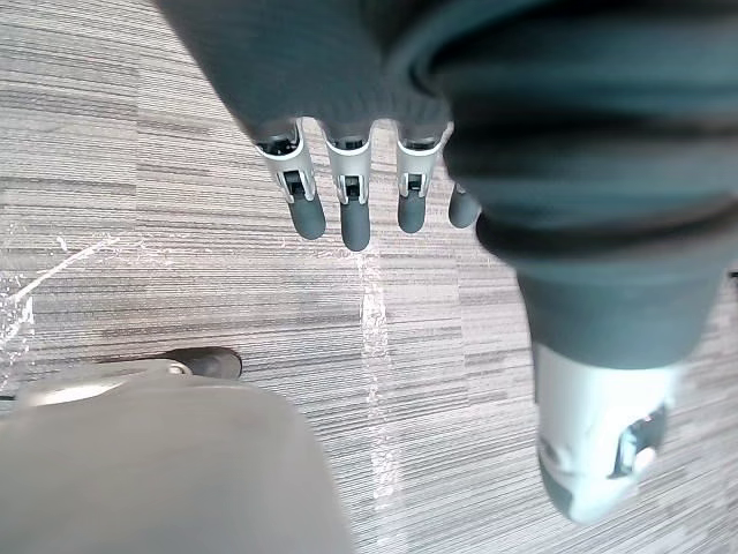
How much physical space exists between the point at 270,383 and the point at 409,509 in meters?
0.335

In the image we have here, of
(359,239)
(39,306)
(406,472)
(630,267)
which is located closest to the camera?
(630,267)

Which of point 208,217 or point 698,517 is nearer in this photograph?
point 208,217

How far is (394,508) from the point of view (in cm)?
59.6

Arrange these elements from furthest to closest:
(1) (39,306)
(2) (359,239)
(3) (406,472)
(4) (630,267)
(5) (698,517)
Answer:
(5) (698,517) → (3) (406,472) → (1) (39,306) → (2) (359,239) → (4) (630,267)

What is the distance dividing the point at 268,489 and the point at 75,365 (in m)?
0.426

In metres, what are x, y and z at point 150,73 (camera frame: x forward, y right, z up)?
(0.508, -0.335, 0.310)

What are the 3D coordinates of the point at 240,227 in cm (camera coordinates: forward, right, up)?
(53.5, -21.4, 8.9)

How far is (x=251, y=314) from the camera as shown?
530mm

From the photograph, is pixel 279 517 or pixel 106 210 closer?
pixel 279 517

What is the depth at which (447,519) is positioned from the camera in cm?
63.4

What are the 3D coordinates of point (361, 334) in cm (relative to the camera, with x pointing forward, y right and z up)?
(59.7, -3.1, -8.3)

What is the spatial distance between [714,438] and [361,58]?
1.493 meters

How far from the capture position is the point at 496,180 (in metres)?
0.050

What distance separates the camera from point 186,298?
0.499 metres

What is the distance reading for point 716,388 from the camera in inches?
41.91

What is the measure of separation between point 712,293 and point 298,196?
13.8 centimetres

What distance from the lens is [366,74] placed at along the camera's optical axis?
62 mm

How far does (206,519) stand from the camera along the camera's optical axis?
0.520 ft

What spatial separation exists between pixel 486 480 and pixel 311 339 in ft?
1.458

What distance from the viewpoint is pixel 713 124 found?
0.041 m

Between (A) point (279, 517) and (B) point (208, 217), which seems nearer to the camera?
(A) point (279, 517)

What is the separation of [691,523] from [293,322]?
1228 mm
